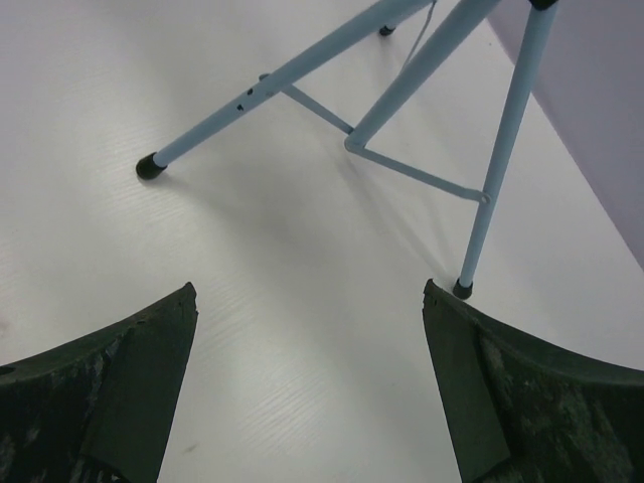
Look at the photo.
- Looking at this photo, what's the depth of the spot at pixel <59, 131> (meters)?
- That's 0.344 meters.
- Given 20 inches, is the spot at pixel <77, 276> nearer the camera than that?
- yes
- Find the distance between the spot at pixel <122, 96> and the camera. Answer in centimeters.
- Estimated at 37.0 centimeters.
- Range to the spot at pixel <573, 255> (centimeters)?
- The camera is 52.6 centimeters from the spot at pixel <573, 255>.
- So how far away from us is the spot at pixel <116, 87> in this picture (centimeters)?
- Maybe 37.0 centimeters.
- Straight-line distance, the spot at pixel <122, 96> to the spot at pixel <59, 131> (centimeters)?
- 6.4 centimeters or so.
